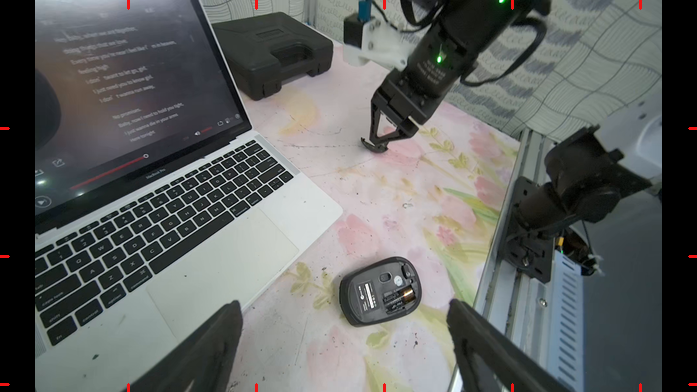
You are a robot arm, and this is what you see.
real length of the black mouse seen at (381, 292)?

Approximately 9.6 centimeters

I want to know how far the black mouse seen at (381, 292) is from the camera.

Approximately 24.7 centimeters

